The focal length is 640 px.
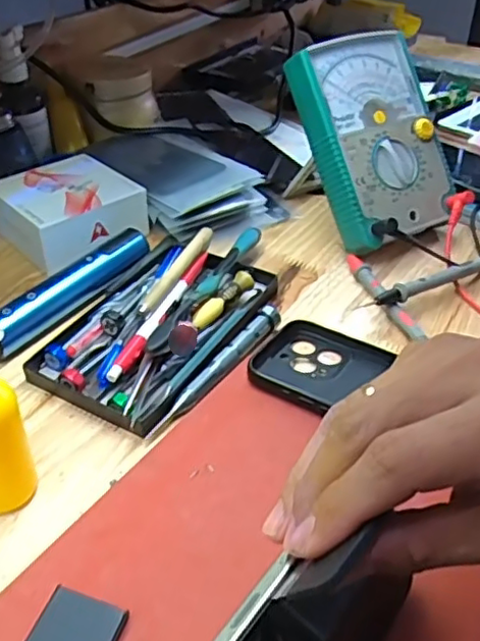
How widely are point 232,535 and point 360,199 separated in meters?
0.287

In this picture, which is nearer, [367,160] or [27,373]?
[27,373]

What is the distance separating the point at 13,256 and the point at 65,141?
0.173 meters

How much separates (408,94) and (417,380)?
15.35 inches

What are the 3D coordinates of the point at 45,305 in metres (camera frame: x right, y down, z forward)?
(-0.137, -0.011, 0.442)

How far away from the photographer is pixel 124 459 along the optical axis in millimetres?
362

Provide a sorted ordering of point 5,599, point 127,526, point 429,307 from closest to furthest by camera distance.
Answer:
point 5,599 → point 127,526 → point 429,307

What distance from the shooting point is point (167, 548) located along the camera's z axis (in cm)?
30.9

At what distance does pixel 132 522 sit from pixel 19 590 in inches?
2.34

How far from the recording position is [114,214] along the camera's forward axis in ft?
1.725

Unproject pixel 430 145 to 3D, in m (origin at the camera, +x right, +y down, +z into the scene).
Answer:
(0.158, -0.146, 0.532)

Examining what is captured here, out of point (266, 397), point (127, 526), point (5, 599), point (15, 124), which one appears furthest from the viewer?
point (15, 124)

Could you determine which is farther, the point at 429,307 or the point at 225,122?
the point at 225,122

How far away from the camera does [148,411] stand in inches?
15.15

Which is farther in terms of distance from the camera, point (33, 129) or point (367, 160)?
point (33, 129)

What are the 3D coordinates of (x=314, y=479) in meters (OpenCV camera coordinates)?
(0.025, 0.054, 0.220)

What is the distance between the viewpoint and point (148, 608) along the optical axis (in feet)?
0.936

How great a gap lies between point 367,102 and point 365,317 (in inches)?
7.03

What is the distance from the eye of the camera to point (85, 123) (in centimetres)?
64.8

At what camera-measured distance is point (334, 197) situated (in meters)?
0.510

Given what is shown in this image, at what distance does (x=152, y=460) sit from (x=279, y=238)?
0.269 m

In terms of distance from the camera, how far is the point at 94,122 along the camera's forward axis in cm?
64.9

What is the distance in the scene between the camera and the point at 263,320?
44.1 centimetres
